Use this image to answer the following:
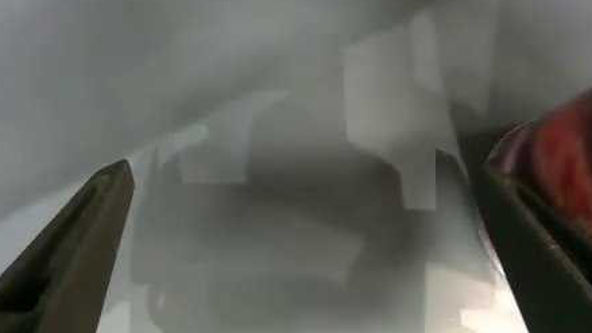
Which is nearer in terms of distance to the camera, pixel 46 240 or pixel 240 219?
pixel 46 240

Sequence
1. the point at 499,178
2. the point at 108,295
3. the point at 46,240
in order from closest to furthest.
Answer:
1. the point at 46,240
2. the point at 499,178
3. the point at 108,295

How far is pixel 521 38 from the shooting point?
0.515 ft

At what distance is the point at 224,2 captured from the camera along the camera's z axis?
0.162 meters

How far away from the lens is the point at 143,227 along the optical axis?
143 millimetres

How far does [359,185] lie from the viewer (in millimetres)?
146

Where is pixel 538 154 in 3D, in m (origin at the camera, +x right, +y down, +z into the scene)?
(0.065, -0.003, 0.121)

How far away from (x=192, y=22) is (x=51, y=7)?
5.4 cm

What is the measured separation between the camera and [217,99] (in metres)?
0.153

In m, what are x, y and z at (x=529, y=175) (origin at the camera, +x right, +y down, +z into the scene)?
(0.063, 0.003, 0.121)

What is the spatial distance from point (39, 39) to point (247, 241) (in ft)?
0.352

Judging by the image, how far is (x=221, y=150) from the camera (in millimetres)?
149

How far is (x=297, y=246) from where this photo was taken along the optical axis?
0.462 feet

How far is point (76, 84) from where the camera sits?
0.509ft

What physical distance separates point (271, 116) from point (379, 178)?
42 millimetres

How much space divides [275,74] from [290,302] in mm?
77

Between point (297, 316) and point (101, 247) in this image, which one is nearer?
point (101, 247)

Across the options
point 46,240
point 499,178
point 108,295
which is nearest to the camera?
point 46,240

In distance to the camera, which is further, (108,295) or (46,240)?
(108,295)

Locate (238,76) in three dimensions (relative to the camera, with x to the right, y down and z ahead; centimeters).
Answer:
(-2.0, -3.1, 15.5)

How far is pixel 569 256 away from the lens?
9.3cm

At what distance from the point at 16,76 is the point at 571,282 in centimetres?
17.8

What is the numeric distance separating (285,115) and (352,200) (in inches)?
1.44
